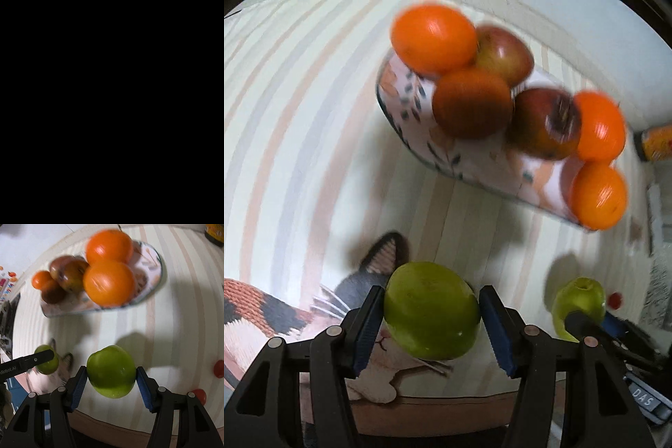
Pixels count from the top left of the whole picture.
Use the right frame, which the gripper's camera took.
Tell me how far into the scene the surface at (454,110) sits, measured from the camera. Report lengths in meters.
about 0.14 meters
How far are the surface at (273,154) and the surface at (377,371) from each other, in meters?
about 0.23 meters
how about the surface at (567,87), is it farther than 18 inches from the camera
no
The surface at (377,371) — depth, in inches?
about 6 inches
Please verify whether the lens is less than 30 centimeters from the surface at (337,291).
yes
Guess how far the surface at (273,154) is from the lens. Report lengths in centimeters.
about 13 centimeters
